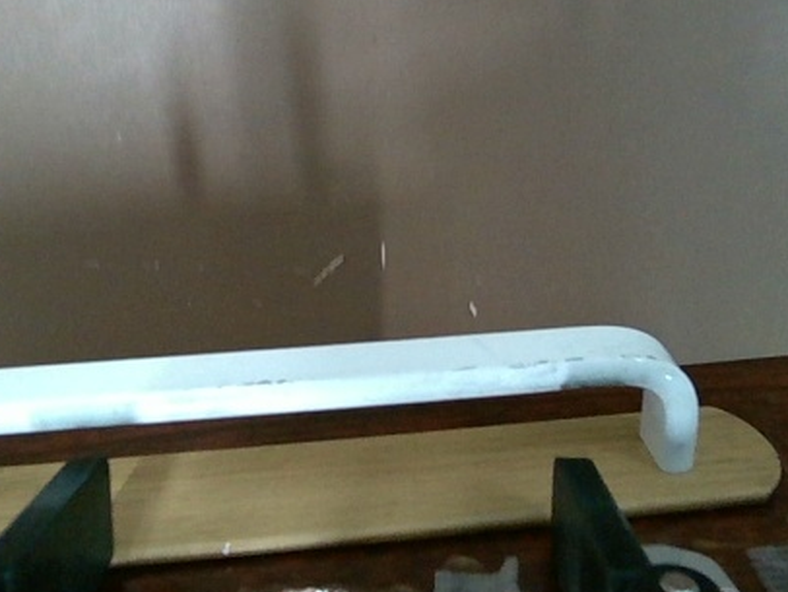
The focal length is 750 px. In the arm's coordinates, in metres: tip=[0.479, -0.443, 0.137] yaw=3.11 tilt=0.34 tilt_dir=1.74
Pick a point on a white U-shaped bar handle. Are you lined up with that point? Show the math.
White U-shaped bar handle: pixel (140, 391)
Spot straight below the gripper: (335, 479)
Gap right in the picture ~ -0.038 m
Gap up in the picture ~ 0.029 m
Picture right, in the arm's axes = (cos(yaw), sin(yaw)) = (cos(3.11), sin(3.11)) = (-1.000, 0.032)
Picture up, in the arm's axes = (-sin(yaw), cos(yaw)) = (-0.032, -1.000)
Move = gap right * picture right + gap up * picture up = -0.038 * (-1.000, 0.032) + 0.029 * (-0.032, -1.000) = (0.037, -0.030) m
New position = tip + move = (0.479, -0.443) + (0.037, -0.030) = (0.516, -0.473) m
Distance to move = sqrt(0.037**2 + (-0.030)**2) = 0.048 m
Lined up (within 0.02 m)? 0.048 >= 0.02, so no
